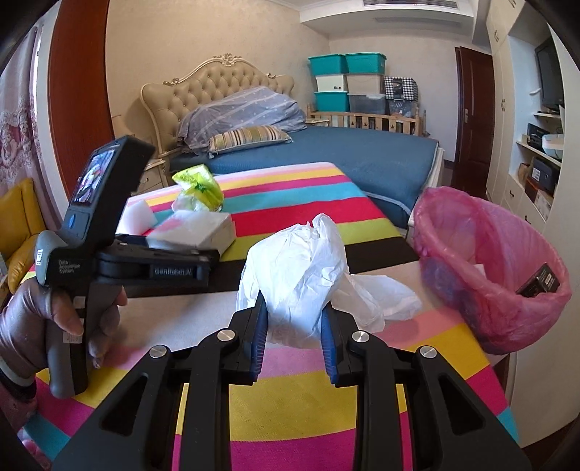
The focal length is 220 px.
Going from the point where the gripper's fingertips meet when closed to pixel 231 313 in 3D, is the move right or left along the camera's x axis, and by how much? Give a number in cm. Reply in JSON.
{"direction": "left", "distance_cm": 5.2}

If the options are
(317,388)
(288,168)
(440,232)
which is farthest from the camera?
(288,168)

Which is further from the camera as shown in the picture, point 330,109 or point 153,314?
point 330,109

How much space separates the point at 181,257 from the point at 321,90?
146.40 inches

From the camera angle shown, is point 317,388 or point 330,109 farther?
point 330,109

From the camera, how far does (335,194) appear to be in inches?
13.58

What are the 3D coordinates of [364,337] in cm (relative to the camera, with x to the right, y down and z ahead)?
(2.6, 3.5, 7.2)

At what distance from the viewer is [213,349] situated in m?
0.065

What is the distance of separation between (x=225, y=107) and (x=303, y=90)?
1932 mm

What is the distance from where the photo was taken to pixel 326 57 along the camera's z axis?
2.546 meters

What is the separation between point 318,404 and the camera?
10.8cm

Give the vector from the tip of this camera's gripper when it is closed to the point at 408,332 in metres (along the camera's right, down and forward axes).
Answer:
(0.086, 0.033, 0.012)

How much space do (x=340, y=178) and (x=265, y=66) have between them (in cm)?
285.7

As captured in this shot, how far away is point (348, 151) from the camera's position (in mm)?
1112

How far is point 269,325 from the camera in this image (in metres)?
0.101

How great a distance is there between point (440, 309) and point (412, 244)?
94mm

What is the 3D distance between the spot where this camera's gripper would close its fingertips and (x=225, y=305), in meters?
0.080

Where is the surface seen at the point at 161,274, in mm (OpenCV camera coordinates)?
(-89, 23, 133)

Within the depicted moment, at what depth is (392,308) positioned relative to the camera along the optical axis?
0.127 m

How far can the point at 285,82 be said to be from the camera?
2.481 metres

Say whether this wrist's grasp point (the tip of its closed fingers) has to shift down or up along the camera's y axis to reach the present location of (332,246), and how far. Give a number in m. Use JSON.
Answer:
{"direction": "up", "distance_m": 0.033}

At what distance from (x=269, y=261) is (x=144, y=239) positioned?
0.617 ft

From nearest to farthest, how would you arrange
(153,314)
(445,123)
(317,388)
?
(317,388) → (153,314) → (445,123)

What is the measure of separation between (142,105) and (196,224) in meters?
2.038

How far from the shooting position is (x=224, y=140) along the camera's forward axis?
131.8 centimetres

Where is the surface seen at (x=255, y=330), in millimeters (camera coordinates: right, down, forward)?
(-14, 34, 78)

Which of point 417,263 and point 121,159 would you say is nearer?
point 121,159
